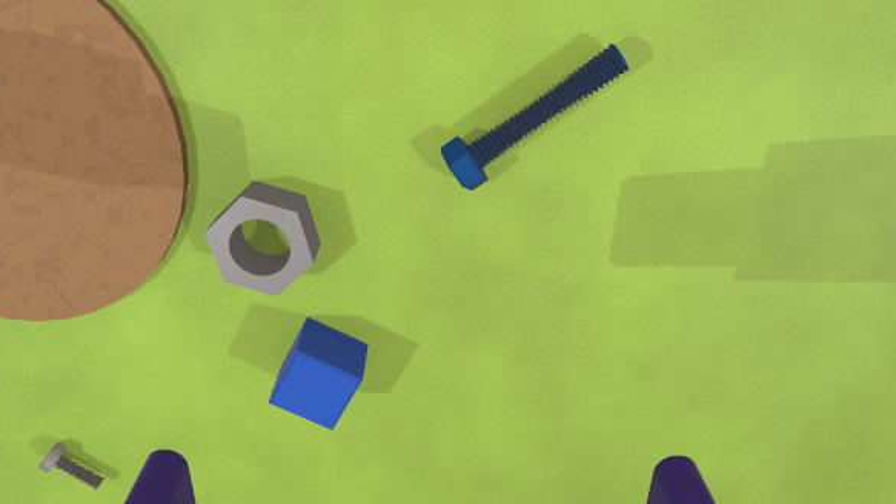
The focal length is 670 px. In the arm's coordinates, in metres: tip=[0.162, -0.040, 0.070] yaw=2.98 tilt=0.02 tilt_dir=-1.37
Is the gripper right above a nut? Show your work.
Nut: at (252, 261)
Spot straight below the gripper: (422, 241)
Error right in the image ≈ -0.048 m
Error up in the image ≈ -0.004 m
Image right, in the arm's axes = (cos(yaw), sin(yaw)) = (cos(2.98), sin(2.98)) = (-0.987, 0.161)
Image up, in the arm's axes = (-sin(yaw), cos(yaw)) = (-0.161, -0.987)
Move = error right * image right + error up * image up = -0.048 * (-0.987, 0.161) + (-0.004) * (-0.161, -0.987) = (0.048, -0.004) m
Goal = tip + move = (0.162, -0.040) + (0.048, -0.004) = (0.210, -0.044) m
Length of the move = sqrt(0.048^2 + (-0.004)^2) = 0.048 m
Lined up (within 0.02 m)? 0.048 >= 0.02, so no
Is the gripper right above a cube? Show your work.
Cube: at (320, 374)
Spot straight below the gripper: (422, 241)
Error right in the image ≈ -0.028 m
Error up in the image ≈ -0.032 m
Image right, in the arm's axes = (cos(yaw), sin(yaw)) = (cos(2.98), sin(2.98)) = (-0.987, 0.161)
Image up, in the arm's axes = (-sin(yaw), cos(yaw)) = (-0.161, -0.987)
Move = error right * image right + error up * image up = -0.028 * (-0.987, 0.161) + (-0.032) * (-0.161, -0.987) = (0.033, 0.027) m
Goal = tip + move = (0.162, -0.040) + (0.033, 0.027) = (0.195, -0.013) m
Length of the move = sqrt(0.033^2 + 0.027^2) = 0.043 m
Lined up (within 0.02 m)? 0.043 >= 0.02, so no
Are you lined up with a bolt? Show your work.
Bolt: at (532, 116)
Spot straight below the gripper: (422, 241)
Error right in the image ≈ 0.026 m
Error up in the image ≈ 0.037 m
Image right, in the arm's axes = (cos(yaw), sin(yaw)) = (cos(2.98), sin(2.98)) = (-0.987, 0.161)
Image up, in the arm's axes = (-sin(yaw), cos(yaw)) = (-0.161, -0.987)
Move = error right * image right + error up * image up = 0.026 * (-0.987, 0.161) + 0.037 * (-0.161, -0.987) = (-0.032, -0.032) m
Goal = tip + move = (0.162, -0.040) + (-0.032, -0.032) = (0.130, -0.072) m
Length of the move = sqrt((-0.032)^2 + (-0.032)^2) = 0.045 m
Lined up (within 0.02 m)? 0.045 >= 0.02, so no
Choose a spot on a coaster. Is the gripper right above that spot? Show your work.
Coaster: at (39, 157)
Spot straight below the gripper: (422, 241)
Error right in the image ≈ -0.102 m
Error up in the image ≈ 0.025 m
Image right, in the arm's axes = (cos(yaw), sin(yaw)) = (cos(2.98), sin(2.98)) = (-0.987, 0.161)
Image up, in the arm's axes = (-sin(yaw), cos(yaw)) = (-0.161, -0.987)
Move = error right * image right + error up * image up = -0.102 * (-0.987, 0.161) + 0.025 * (-0.161, -0.987) = (0.097, -0.041) m
Goal = tip + move = (0.162, -0.040) + (0.097, -0.041) = (0.259, -0.081) m
Length of the move = sqrt(0.097^2 + (-0.041)^2) = 0.105 m
Lined up (within 0.02 m)? 0.105 >= 0.02, so no
